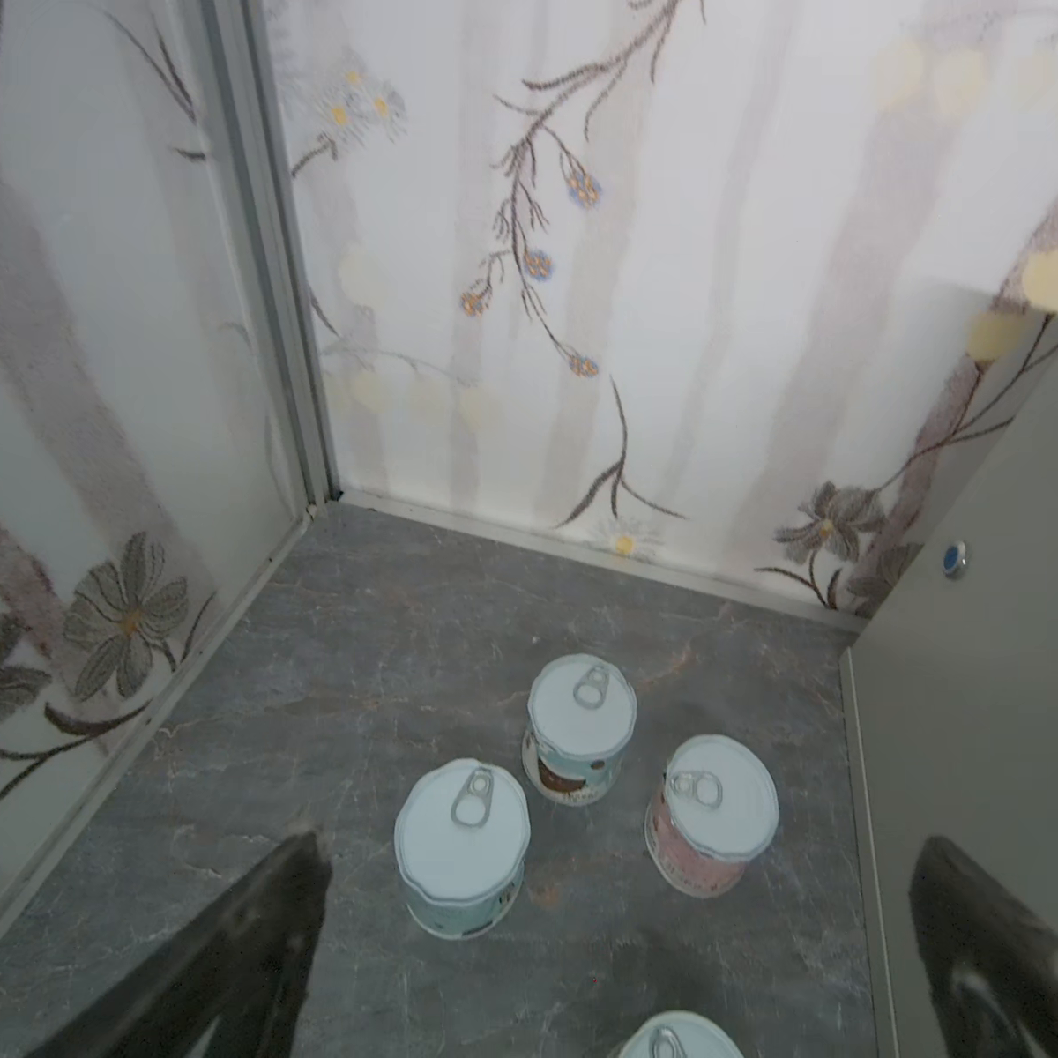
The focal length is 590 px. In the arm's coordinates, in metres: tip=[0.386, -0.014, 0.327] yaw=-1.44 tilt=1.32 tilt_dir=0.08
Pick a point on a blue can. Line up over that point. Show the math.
Blue can: at (464, 860)
Spot straight below the gripper: below the picture
Offset right in the picture ≈ -0.029 m
Offset up in the picture ≈ 0.094 m
Picture right, in the arm's axes = (cos(yaw), sin(yaw)) = (cos(-1.44), sin(-1.44)) = (0.130, -0.991)
Picture up, in the arm's axes = (-sin(yaw), cos(yaw)) = (0.991, 0.130)
Move = offset right × picture right + offset up × picture up = -0.029 × (0.130, -0.991) + 0.094 × (0.991, 0.130) = (0.089, 0.041) m
New position = tip + move = (0.386, -0.014) + (0.089, 0.041) = (0.475, 0.027) m
Length of the move = √(0.089² + 0.041²) = 0.098 m
Already lined up (within 0.02 m)? 0.098 ≥ 0.02, so no
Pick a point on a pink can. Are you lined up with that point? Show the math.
Pink can: at (711, 816)
Spot straight below the gripper: below the picture
Offset right in the picture ≈ 0.116 m
Offset up in the picture ≈ 0.127 m
Picture right, in the arm's axes = (cos(yaw), sin(yaw)) = (cos(-1.44), sin(-1.44)) = (0.130, -0.991)
Picture up, in the arm's axes = (-sin(yaw), cos(yaw)) = (0.991, 0.130)
Move = offset right × picture right + offset up × picture up = 0.116 × (0.130, -0.991) + 0.127 × (0.991, 0.130) = (0.141, -0.098) m
New position = tip + move = (0.386, -0.014) + (0.141, -0.098) = (0.527, -0.112) m
Length of the move = √(0.141² + (-0.098)²) = 0.172 m
Lined up (within 0.02 m)? 0.172 ≥ 0.02, so no
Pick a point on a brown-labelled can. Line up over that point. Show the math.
Brown-labelled can: at (580, 728)
Spot straight below the gripper: below the picture
Offset right in the picture ≈ 0.032 m
Offset up in the picture ≈ 0.173 m
Picture right, in the arm's axes = (cos(yaw), sin(yaw)) = (cos(-1.44), sin(-1.44)) = (0.130, -0.991)
Picture up, in the arm's axes = (-sin(yaw), cos(yaw)) = (0.991, 0.130)
Move = offset right × picture right + offset up × picture up = 0.032 × (0.130, -0.991) + 0.173 × (0.991, 0.130) = (0.176, -0.009) m
New position = tip + move = (0.386, -0.014) + (0.176, -0.009) = (0.562, -0.023) m
Length of the move = √(0.176² + (-0.009)²) = 0.176 m
Already lined up (within 0.02 m)? 0.176 ≥ 0.02, so no
